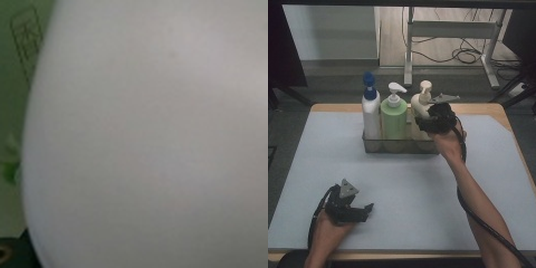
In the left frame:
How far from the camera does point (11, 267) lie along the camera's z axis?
7.6cm

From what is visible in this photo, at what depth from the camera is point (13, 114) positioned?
114 mm

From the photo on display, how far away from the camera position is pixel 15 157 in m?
0.124

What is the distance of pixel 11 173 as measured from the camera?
0.127 metres
